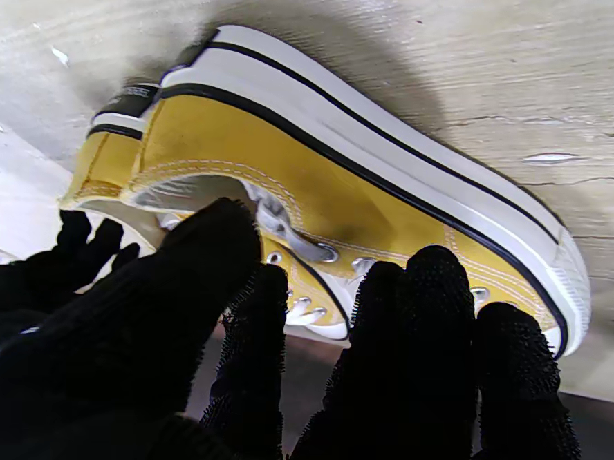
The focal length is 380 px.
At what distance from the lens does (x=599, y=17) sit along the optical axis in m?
0.098

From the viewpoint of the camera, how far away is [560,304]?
15.9 centimetres

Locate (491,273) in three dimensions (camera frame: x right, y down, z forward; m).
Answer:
(0.077, 0.018, 0.153)

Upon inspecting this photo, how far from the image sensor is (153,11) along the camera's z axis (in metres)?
0.147

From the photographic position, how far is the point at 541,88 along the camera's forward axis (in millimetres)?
120

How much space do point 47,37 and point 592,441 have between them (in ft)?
1.844

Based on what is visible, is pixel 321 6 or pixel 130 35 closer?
pixel 321 6

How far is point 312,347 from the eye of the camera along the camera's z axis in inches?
23.08

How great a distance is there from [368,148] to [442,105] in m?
0.033

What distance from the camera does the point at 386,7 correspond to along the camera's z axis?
4.57 inches

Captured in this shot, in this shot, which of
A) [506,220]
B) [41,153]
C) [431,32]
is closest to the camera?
[431,32]

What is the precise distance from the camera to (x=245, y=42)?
0.134 m

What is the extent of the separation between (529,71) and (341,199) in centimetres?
7.2

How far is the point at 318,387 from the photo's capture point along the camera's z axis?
1.784 ft

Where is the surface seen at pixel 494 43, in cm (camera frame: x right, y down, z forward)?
(5.7, -5.6, 11.4)

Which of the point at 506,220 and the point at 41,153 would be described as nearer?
the point at 506,220

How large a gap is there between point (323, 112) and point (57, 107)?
19.0 cm

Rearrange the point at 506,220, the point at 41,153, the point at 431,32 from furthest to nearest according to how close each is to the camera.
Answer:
the point at 41,153 → the point at 506,220 → the point at 431,32

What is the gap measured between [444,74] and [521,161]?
0.052 metres

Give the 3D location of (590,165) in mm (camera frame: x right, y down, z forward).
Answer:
(108, -24, 139)

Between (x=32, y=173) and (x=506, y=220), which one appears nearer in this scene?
(x=506, y=220)

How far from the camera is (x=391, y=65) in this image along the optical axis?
13.3cm

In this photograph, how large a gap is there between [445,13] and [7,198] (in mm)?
524
